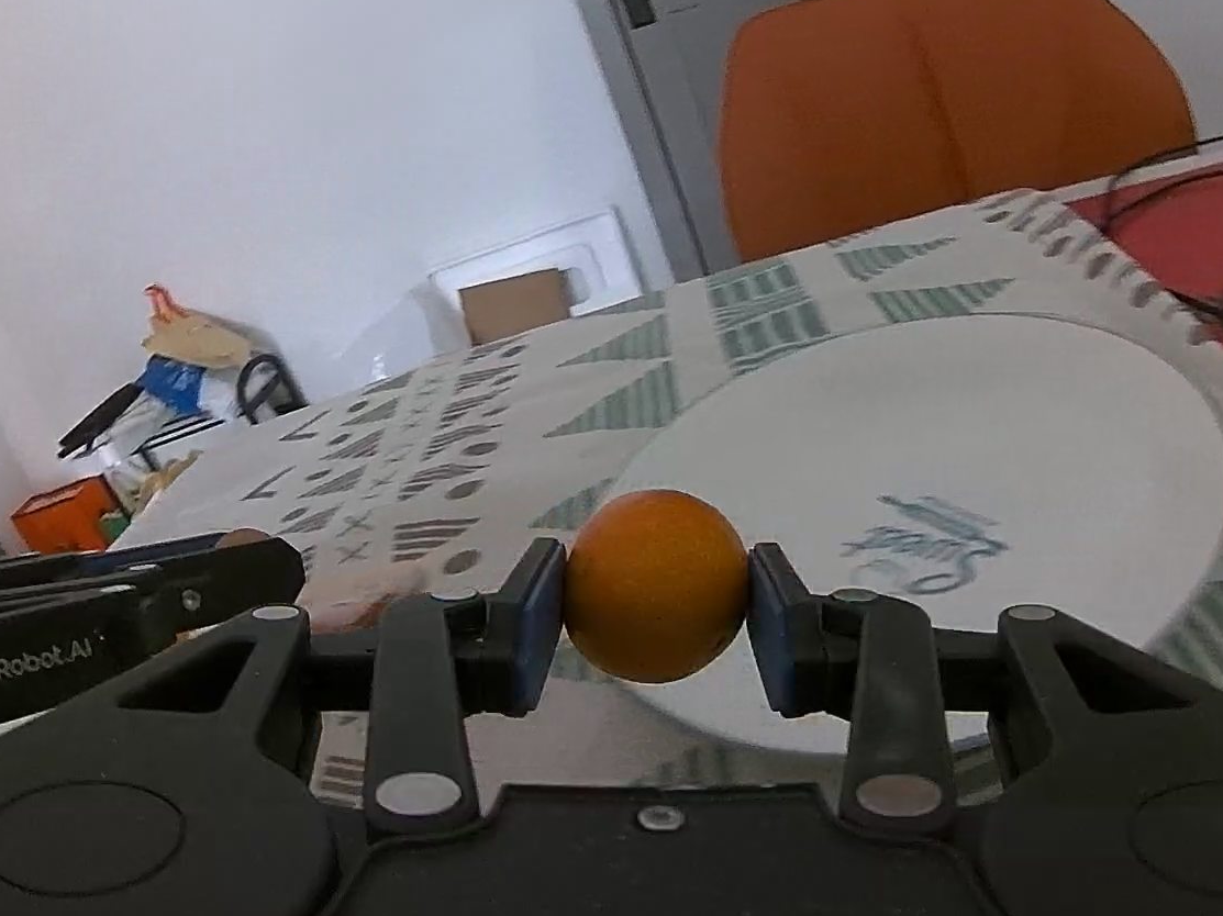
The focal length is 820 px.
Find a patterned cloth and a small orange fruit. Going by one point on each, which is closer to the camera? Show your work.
Patterned cloth: at (481, 451), depth ≈ 42.4 cm
Small orange fruit: at (658, 566), depth ≈ 12.3 cm
Compare the depths: 12.3 < 42.4
Closer: small orange fruit
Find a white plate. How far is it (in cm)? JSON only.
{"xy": [969, 467], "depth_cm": 27.4}
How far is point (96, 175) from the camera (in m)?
1.715
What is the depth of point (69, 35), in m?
1.562
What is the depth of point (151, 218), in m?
1.765
